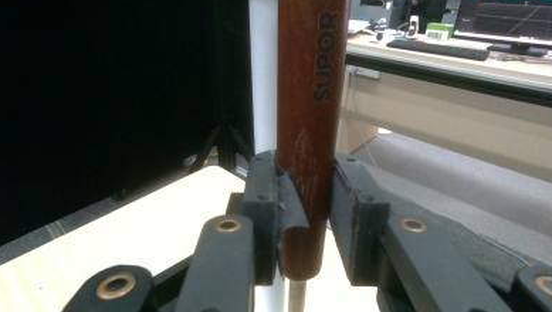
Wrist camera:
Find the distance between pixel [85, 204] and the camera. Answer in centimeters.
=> About 133.1 cm from the camera.
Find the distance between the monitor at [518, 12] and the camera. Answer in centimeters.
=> About 135.2 cm from the camera.
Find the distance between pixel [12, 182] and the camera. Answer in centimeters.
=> About 107.4 cm from the camera.
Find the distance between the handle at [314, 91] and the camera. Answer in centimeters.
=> About 8.1 cm from the camera.
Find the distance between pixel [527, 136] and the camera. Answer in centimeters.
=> About 121.0 cm from the camera.
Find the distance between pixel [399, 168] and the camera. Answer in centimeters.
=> About 187.2 cm from the camera.
